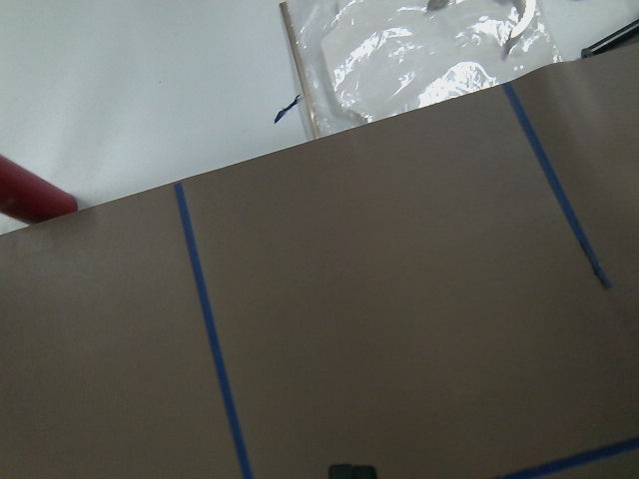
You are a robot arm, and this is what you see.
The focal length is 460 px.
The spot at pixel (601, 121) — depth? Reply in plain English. 51.1 centimetres or so.
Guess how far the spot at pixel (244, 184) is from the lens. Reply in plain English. That's 52.6 centimetres.
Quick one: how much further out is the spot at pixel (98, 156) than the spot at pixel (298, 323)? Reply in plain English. I'd say 18.6 centimetres.
